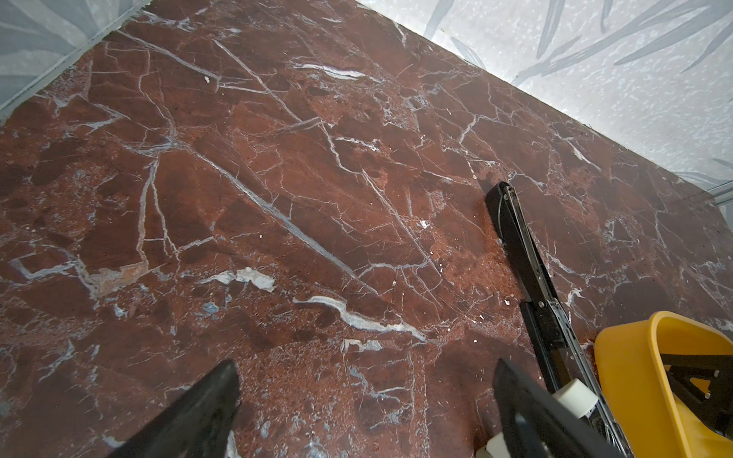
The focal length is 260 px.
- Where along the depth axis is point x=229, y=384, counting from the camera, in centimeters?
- 9.0 cm
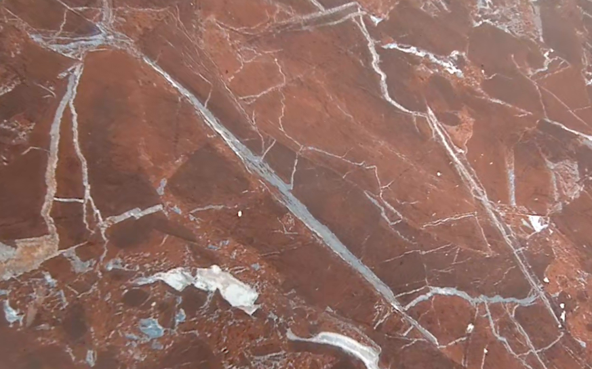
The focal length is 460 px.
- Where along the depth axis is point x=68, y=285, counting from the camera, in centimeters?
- 20.6 cm
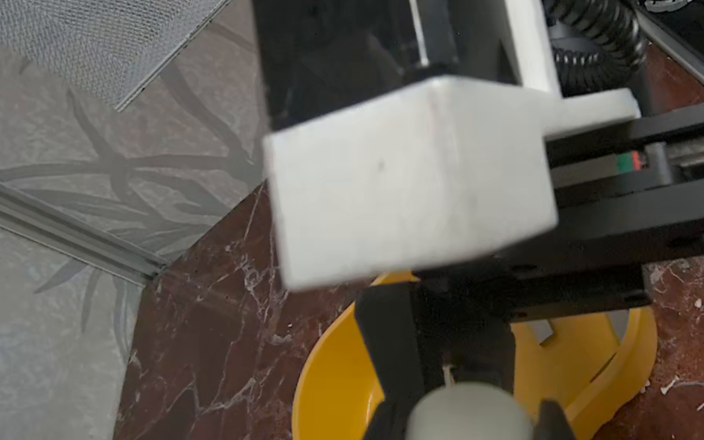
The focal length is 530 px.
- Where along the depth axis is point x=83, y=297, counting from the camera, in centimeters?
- 85.5 cm
